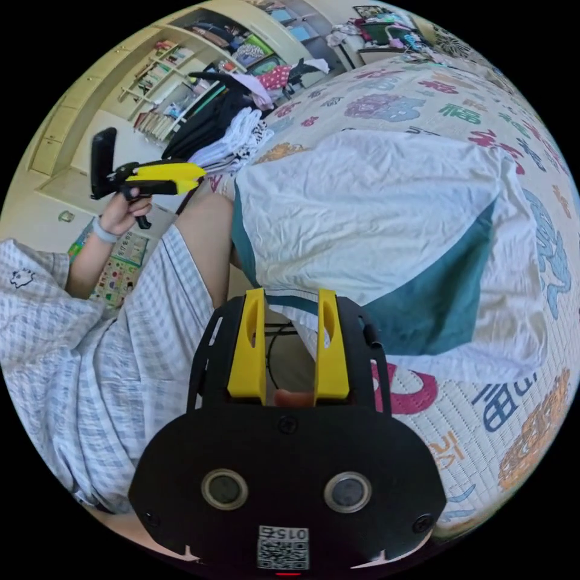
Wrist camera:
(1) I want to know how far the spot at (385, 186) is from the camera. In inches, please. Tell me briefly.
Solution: The spot at (385, 186) lies at roughly 6 in from the camera.
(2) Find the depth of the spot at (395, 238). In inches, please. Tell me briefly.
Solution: The depth of the spot at (395, 238) is 6 in.
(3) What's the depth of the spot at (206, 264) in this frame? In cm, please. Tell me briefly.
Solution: From the lens, the spot at (206, 264) is about 28 cm away.
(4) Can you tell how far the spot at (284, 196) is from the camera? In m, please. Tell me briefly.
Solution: The range from the camera to the spot at (284, 196) is 0.24 m.
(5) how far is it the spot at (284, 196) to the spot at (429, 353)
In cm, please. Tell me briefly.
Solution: Going straight from the spot at (284, 196) to the spot at (429, 353) covers 28 cm.
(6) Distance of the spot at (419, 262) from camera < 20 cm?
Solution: yes
